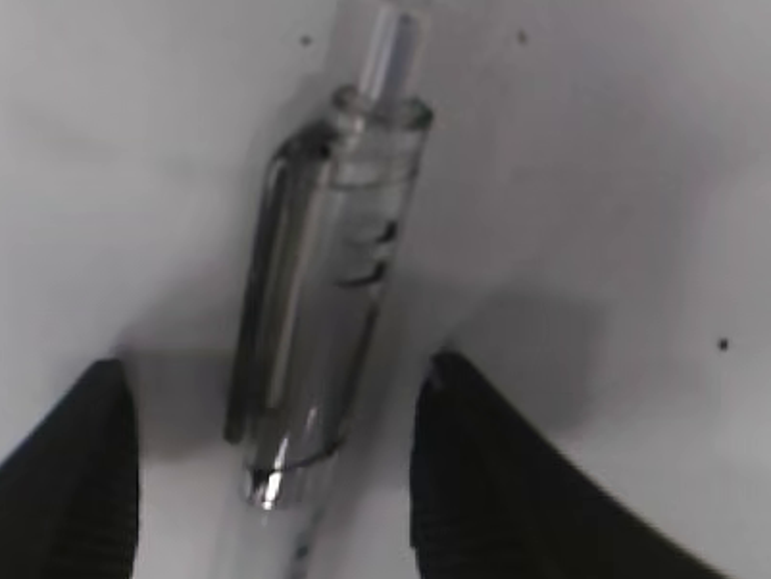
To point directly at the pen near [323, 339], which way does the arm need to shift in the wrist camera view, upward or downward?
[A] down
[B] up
[B]
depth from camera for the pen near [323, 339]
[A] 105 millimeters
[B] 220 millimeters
[A]
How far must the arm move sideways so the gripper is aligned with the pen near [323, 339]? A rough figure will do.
6 millimeters to the right
